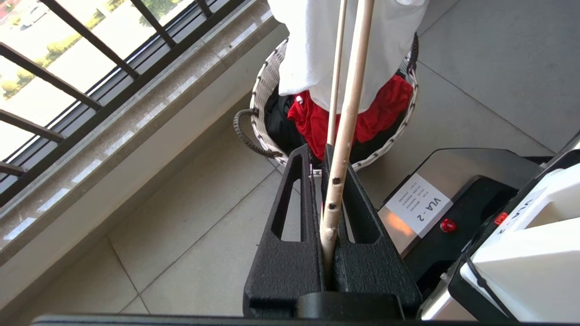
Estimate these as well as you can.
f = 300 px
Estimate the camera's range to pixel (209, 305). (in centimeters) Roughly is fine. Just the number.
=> 93
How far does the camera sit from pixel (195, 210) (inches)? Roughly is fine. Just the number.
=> 41
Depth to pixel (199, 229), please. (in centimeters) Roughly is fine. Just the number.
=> 101
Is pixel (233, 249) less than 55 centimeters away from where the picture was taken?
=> No.
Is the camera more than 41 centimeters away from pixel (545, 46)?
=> Yes.
